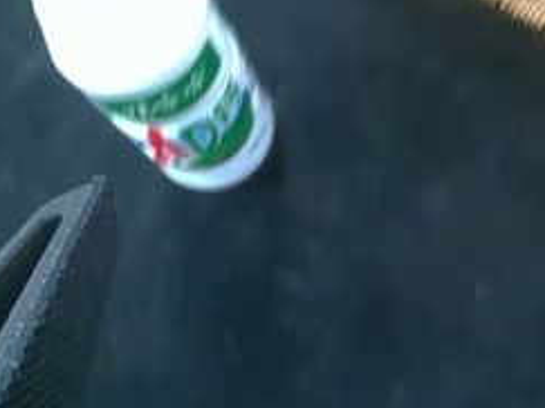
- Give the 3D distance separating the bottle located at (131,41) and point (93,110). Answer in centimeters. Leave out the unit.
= 12.6
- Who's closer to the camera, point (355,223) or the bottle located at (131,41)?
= bottle located at (131,41)
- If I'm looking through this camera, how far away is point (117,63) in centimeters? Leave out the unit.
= 21.9
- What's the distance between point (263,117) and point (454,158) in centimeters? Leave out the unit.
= 7.7
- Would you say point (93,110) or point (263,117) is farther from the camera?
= point (93,110)
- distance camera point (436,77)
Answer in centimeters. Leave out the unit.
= 30.2
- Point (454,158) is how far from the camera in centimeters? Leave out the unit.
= 28.8
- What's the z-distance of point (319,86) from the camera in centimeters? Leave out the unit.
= 31.2
